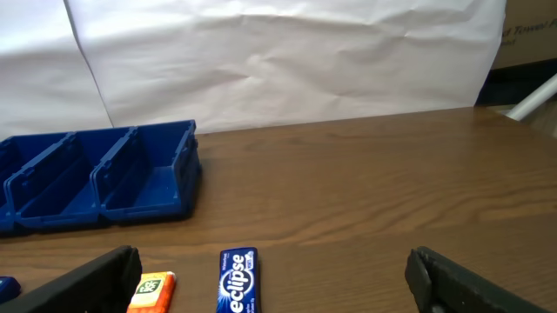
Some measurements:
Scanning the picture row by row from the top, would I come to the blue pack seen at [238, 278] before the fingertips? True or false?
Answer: False.
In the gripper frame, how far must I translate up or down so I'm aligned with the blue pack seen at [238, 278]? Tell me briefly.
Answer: A correction of 15 centimetres down.
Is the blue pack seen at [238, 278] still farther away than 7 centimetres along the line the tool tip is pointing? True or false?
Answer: true
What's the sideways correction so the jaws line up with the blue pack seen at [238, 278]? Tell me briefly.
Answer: From here, 4 centimetres left.
